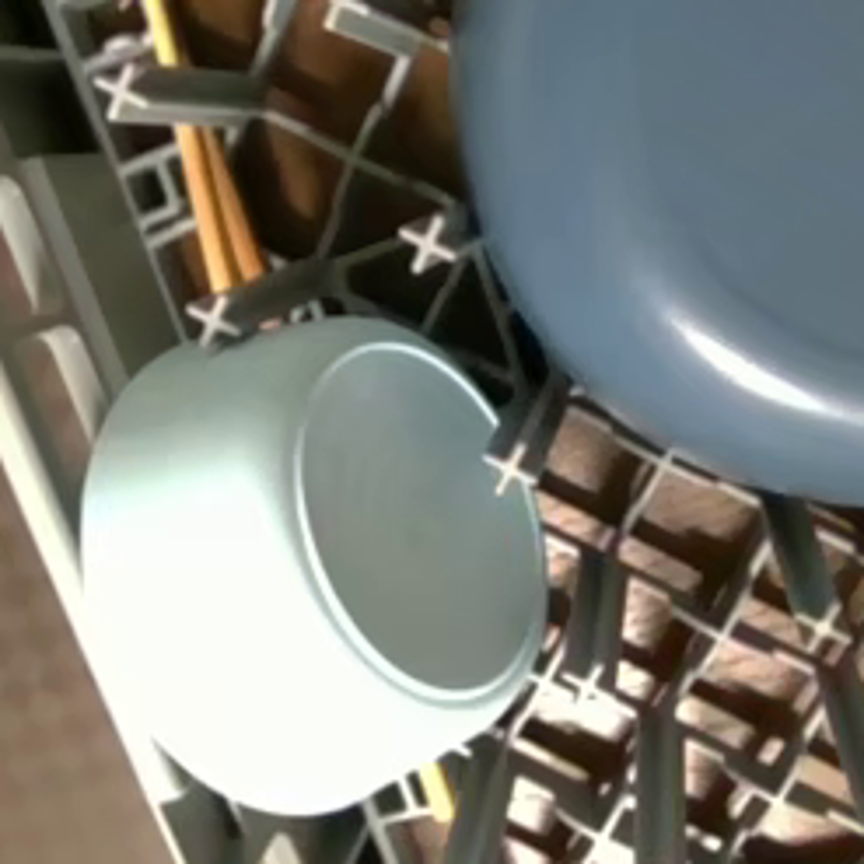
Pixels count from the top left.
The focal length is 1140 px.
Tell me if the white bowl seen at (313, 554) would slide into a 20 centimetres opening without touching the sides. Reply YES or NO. YES
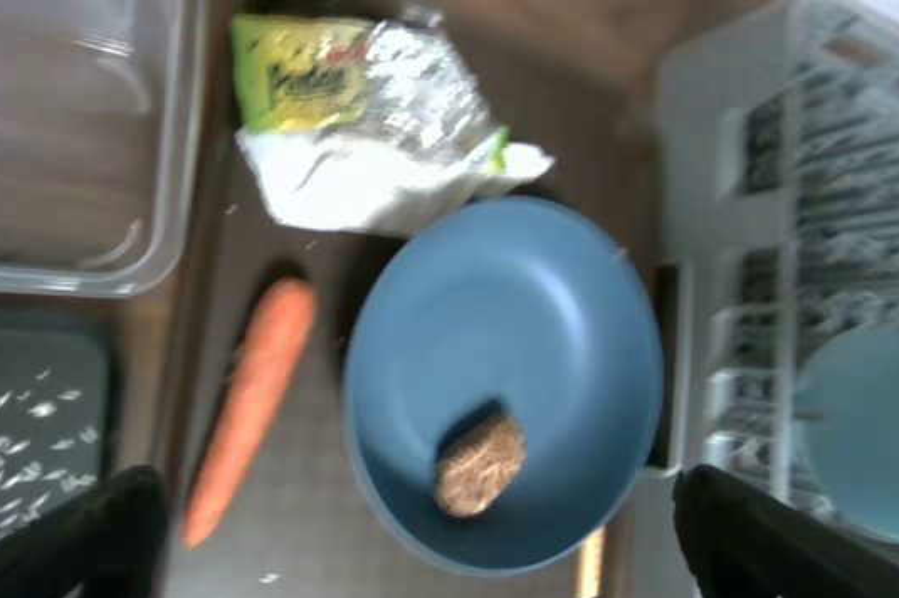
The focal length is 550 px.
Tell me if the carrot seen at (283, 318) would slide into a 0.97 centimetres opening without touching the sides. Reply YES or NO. NO
